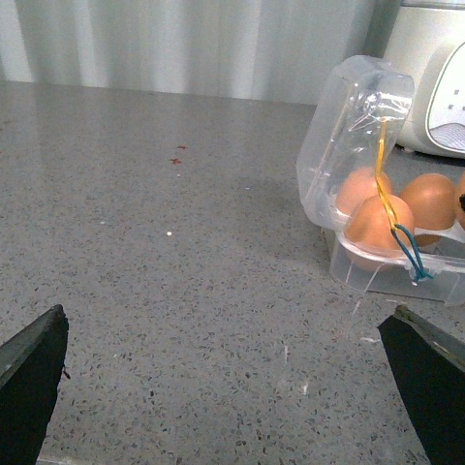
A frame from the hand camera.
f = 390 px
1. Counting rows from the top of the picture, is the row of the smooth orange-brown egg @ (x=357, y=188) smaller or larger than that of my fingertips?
smaller
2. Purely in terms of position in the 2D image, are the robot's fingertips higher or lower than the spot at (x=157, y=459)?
higher
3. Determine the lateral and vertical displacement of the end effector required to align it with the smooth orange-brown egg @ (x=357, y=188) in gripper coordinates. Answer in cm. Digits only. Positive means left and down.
-10.8, 3.5
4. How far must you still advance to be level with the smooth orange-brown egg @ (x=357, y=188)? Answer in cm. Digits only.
17.3
